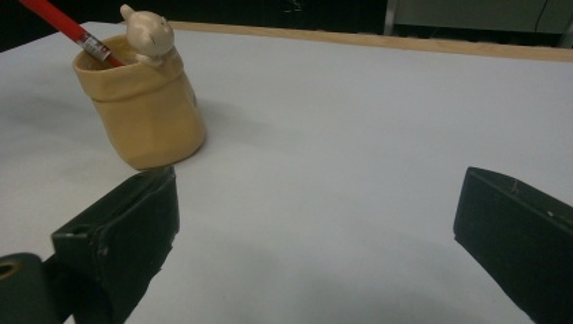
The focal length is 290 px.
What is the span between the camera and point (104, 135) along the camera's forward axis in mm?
265

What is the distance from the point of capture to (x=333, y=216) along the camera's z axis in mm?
177

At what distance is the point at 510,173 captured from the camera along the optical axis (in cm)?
19.0

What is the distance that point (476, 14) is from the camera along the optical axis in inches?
54.46

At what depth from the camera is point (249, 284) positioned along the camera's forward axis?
150 mm

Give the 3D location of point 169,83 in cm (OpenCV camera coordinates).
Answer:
(-7.7, -5.2, 19.4)

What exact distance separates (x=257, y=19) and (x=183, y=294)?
157.7 centimetres

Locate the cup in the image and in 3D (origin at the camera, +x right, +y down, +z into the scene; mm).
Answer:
(149,115), at (-92, -31, 196)

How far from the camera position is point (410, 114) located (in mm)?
250

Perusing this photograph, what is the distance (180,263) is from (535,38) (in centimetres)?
182.2

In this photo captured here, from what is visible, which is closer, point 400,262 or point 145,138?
point 400,262

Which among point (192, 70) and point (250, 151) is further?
point (192, 70)

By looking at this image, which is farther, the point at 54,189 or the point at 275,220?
the point at 54,189

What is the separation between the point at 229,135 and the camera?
0.25 metres

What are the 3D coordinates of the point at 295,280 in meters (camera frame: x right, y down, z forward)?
(0.005, 0.060, 0.149)

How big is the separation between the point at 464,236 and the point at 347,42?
41.5 cm

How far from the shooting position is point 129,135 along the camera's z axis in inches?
7.94

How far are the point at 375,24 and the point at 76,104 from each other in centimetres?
163.1
